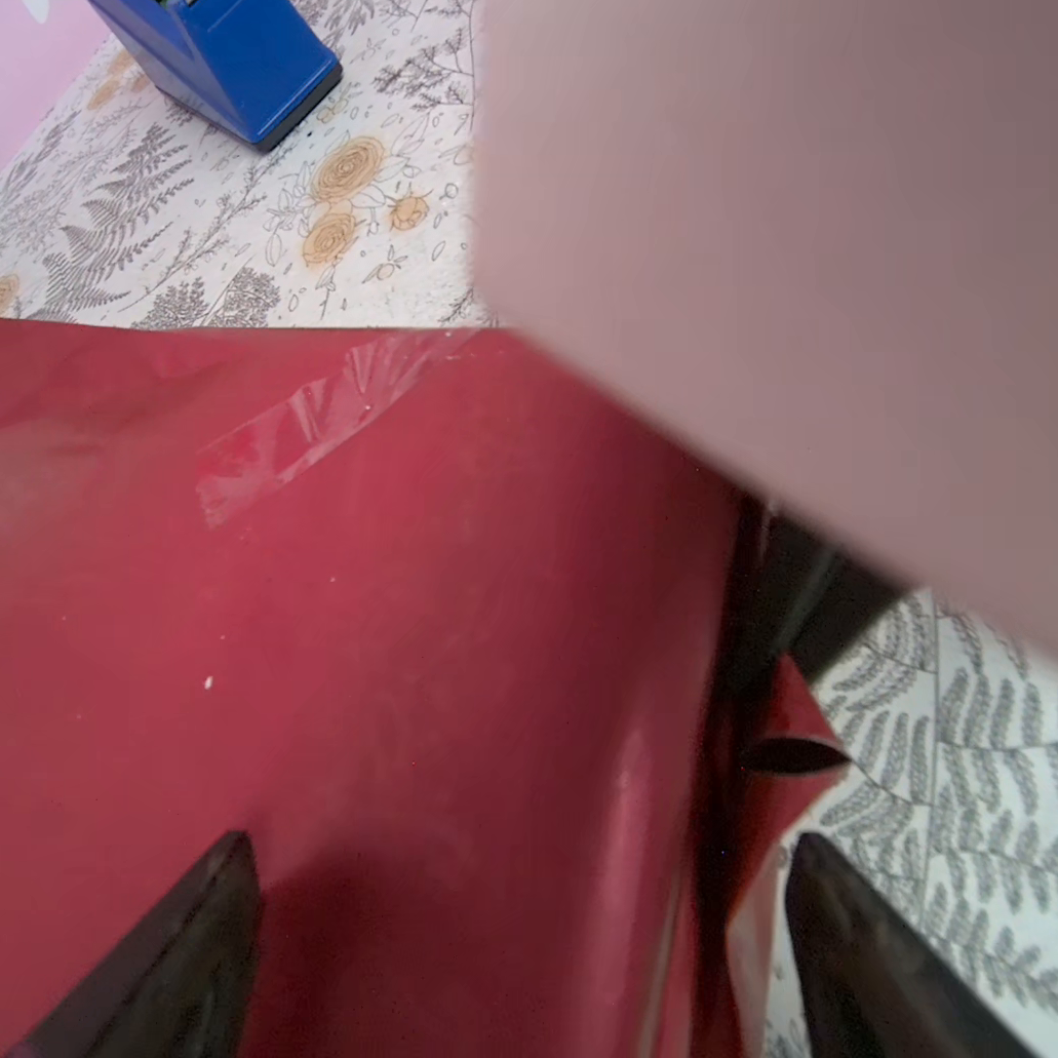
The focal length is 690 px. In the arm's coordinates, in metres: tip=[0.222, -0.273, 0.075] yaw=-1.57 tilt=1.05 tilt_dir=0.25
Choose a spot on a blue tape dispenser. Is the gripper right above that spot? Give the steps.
Blue tape dispenser: at (218, 38)
Spot straight below the gripper: (648, 885)
Gap right in the picture ~ -0.157 m
Gap up in the picture ~ 0.323 m
Picture right, in the arm's axes = (cos(yaw), sin(yaw)) = (cos(-1.57), sin(-1.57)) = (0.001, -1.000)
Picture up, in the arm's axes = (-sin(yaw), cos(yaw)) = (1.000, 0.001)
Move = gap right * picture right + gap up * picture up = -0.157 * (0.001, -1.000) + 0.323 * (1.000, 0.001) = (0.323, 0.157) m
Goal = tip + move = (0.222, -0.273) + (0.323, 0.157) = (0.545, -0.116) m
Distance to move = sqrt(0.323**2 + 0.157**2) = 0.359 m
Lined up (within 0.02 m)? 0.359 >= 0.02, so no
